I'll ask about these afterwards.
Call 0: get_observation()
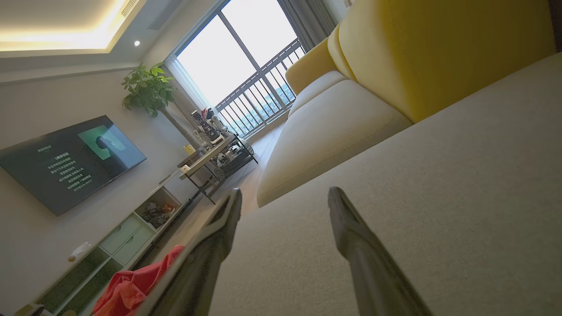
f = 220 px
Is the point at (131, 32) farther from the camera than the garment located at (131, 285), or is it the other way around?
The point at (131, 32) is further away.
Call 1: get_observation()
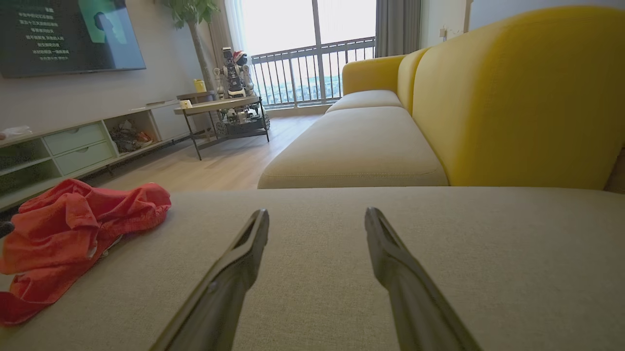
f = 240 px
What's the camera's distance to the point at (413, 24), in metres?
It's 3.02m away.
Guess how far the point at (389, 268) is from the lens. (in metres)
0.08m from the camera.
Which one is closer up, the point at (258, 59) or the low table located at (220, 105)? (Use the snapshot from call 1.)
The low table located at (220, 105) is the nearer one.
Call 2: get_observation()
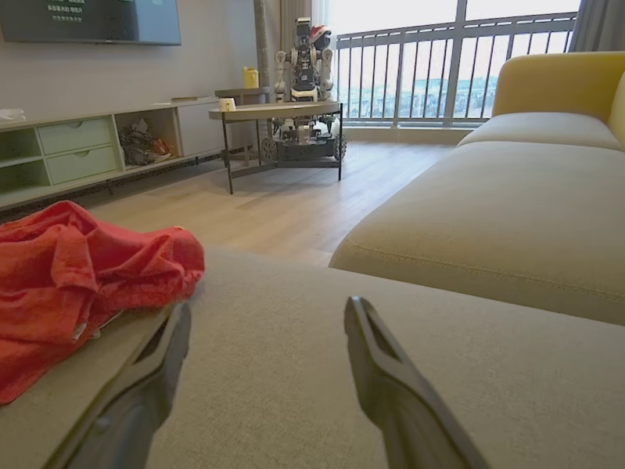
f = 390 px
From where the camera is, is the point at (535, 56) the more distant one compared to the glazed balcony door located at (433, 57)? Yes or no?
no
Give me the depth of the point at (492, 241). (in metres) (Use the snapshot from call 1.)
It's 0.30m away.
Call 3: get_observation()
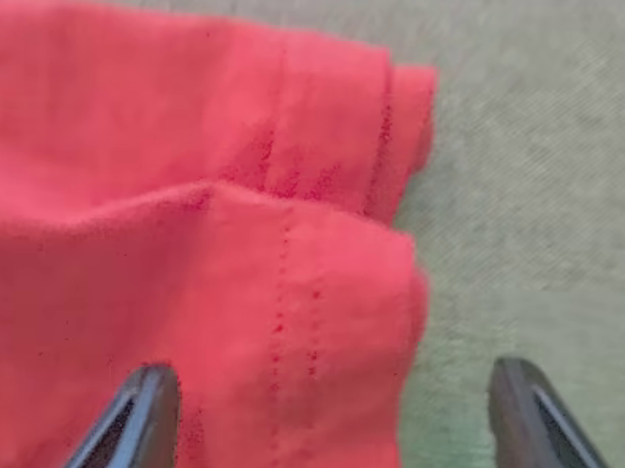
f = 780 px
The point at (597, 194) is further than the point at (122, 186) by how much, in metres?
Close to 0.03m.
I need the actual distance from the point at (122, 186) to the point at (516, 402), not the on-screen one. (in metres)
Just about 0.07m.
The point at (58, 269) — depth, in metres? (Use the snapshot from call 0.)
Roughly 1.77m.
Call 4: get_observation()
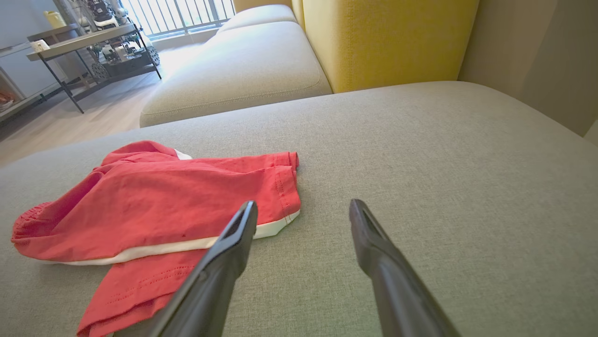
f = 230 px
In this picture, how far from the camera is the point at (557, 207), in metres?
Depth: 0.20m.
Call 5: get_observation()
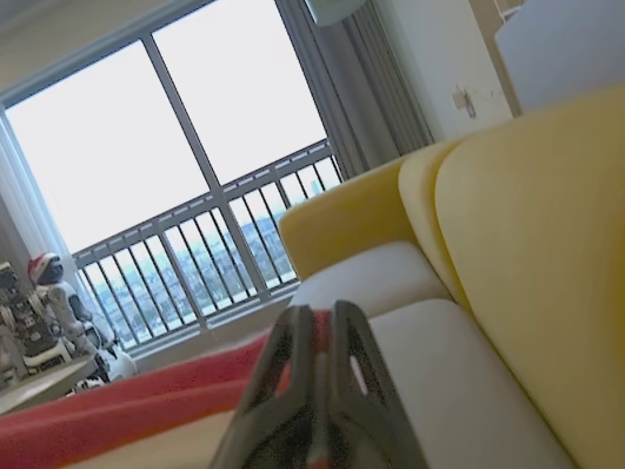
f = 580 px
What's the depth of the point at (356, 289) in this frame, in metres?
Close to 1.82m.
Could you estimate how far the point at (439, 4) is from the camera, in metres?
I'd say 1.93m.
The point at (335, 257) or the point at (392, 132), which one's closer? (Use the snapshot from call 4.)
The point at (335, 257).
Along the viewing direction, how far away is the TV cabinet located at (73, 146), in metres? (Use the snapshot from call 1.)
Estimated at 1.72m.
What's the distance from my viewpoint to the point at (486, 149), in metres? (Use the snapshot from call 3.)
Close to 0.16m.
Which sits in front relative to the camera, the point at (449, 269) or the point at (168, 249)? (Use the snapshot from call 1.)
The point at (449, 269) is closer.
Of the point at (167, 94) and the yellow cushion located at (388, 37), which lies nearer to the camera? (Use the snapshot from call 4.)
The closer one is the yellow cushion located at (388, 37).
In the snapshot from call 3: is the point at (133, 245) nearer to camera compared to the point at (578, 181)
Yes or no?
yes
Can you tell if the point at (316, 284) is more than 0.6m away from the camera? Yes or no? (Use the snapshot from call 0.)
no
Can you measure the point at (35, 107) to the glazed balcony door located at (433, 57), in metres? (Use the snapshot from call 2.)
Straight line: 3.27m.
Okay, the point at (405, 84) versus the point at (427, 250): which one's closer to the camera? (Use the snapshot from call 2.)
Closer: the point at (427, 250)
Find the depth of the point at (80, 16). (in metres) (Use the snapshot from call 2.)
Depth: 2.18m.
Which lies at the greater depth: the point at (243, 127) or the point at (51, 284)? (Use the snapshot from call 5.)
The point at (243, 127) is deeper.
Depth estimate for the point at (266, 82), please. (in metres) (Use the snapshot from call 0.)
About 3.89m.
